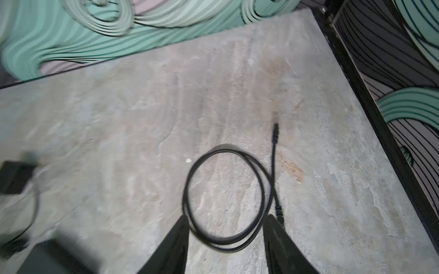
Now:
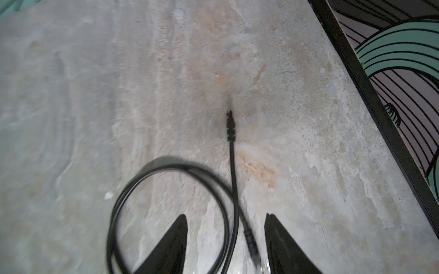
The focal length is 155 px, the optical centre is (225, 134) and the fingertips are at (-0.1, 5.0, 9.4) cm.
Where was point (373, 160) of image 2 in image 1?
[382, 180]
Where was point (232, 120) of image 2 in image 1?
[277, 129]
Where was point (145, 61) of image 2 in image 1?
[226, 84]
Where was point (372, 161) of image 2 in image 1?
[381, 180]
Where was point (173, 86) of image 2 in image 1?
[240, 102]
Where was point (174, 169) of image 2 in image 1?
[233, 153]
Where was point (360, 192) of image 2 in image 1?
[370, 202]
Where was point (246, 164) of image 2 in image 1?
[282, 161]
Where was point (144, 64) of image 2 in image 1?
[225, 86]
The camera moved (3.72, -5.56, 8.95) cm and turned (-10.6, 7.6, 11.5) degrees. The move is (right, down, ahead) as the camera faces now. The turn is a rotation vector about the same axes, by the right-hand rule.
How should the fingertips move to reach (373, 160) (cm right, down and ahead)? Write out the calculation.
Match in image 1: (382, 180)
Lens distortion: small
Corrected for the turn = (382, 180) rotated by (10.6, -7.6, -11.5) degrees = (345, 121)
Shift in y = 121 - 160 = -39 px
Pixels from centre = 121 - 134 = -13 px
Depth = (focal length * move down - pixels from centre * move ahead) / shift = (155 * (-5.56) - (-13) * 8.95) / (-39) = (-861.8 - (-116.35)) / (-39) = -745.45 / (-39) = 19.1 cm
Right of the camera: about 18.2 cm
Down from the camera: about 3.0 cm
Offset = (right, down, depth) - fingertips = (18.2, 3.0, 19.1) - (-0.1, 5.0, 9.4) = (18.3, -2.0, 9.7) cm
Is that point where the fingertips would close? no
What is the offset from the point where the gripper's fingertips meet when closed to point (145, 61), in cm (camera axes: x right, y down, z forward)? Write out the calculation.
Match in image 1: (226, 84)
Lens distortion: small
Corrected for the turn = (226, 84) rotated by (10.6, -7.6, -11.5) degrees = (191, 52)
Shift in x = 191 - 145 = 46 px
Pixels from centre = 191 - 225 = -34 px
Depth = (focal length * move right - pixels from centre * move ahead) / shift = (155 * 3.72 - (-34) * 8.95) / 46 = (576.6 - (-304.3)) / 46 = 880.9 / 46 = 19.1 cm
Right of the camera: about -9.9 cm
Down from the camera: about -8.5 cm
Offset = (right, down, depth) - fingertips = (-9.9, -8.5, 19.1) - (-0.1, 5.0, 9.4) = (-9.8, -13.5, 9.7) cm
Is that point where the fingertips would close? no
